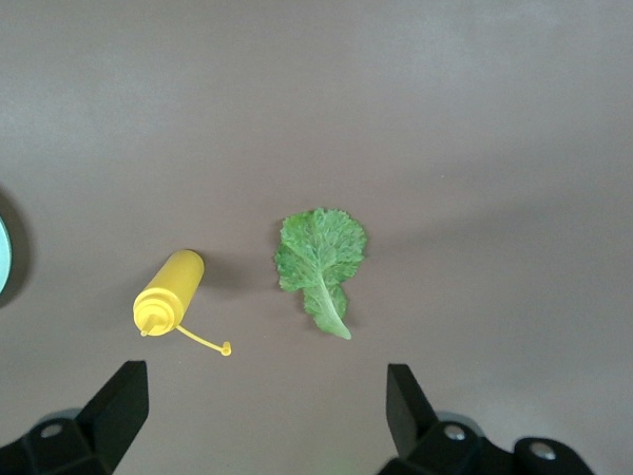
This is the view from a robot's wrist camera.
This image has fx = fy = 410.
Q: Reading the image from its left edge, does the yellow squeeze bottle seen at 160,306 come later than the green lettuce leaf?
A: no
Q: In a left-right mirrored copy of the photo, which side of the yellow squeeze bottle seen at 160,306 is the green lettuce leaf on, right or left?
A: left
